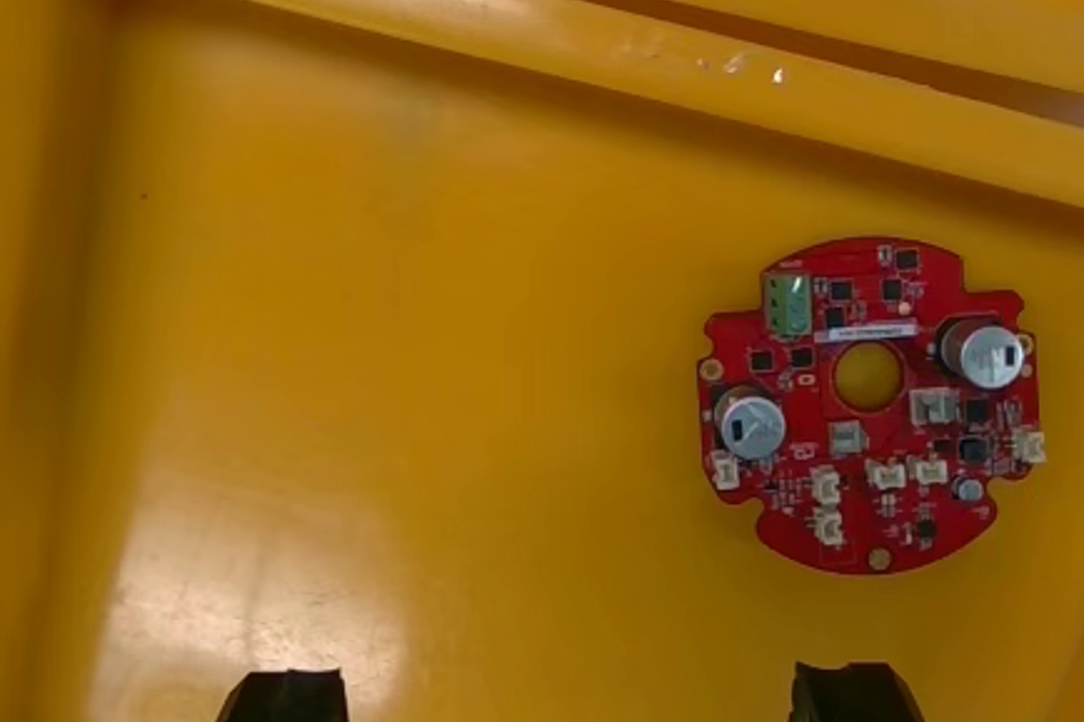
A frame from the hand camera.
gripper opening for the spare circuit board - 9.1 cm
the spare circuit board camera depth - 26.6 cm
